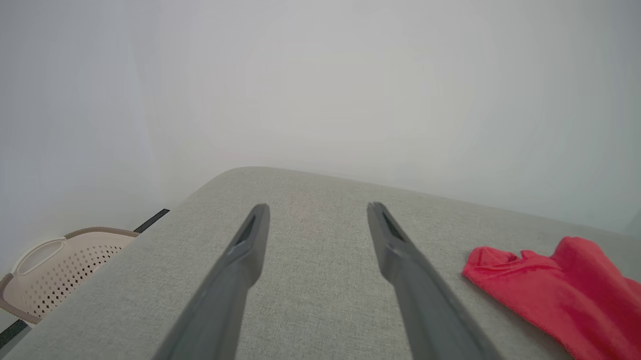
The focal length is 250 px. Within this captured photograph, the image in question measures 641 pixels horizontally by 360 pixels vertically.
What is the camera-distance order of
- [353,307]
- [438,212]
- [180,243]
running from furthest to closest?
[438,212], [180,243], [353,307]

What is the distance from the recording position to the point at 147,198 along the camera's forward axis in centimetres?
78.4

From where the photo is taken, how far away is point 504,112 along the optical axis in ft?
1.765

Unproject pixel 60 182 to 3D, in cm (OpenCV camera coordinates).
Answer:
(-57.9, 2.3, 52.1)

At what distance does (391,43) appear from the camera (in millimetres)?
499

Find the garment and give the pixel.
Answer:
(566, 285)

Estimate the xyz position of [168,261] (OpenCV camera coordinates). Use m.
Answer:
(-0.167, 0.099, 0.267)

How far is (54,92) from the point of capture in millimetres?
475

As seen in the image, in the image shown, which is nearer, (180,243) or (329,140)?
(180,243)

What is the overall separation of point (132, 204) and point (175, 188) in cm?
12.6

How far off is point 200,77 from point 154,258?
485mm

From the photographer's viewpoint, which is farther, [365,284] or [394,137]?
[394,137]

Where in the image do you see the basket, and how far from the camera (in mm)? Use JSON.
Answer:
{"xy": [60, 269], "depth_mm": 523}

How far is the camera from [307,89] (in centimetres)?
57.3

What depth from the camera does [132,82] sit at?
63.5 centimetres

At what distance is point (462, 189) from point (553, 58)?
0.334 metres

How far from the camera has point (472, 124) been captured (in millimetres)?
560

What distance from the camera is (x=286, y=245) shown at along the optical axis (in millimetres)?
289

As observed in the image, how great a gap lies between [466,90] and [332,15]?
1.069 feet
